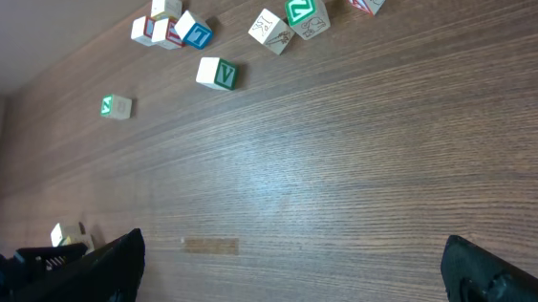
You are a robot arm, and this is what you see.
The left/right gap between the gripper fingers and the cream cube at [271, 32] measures 0.02 m to the left.
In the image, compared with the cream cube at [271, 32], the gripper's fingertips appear lower.
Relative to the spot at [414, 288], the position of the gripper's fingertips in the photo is higher.
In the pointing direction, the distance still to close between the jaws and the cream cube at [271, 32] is 0.25 m.
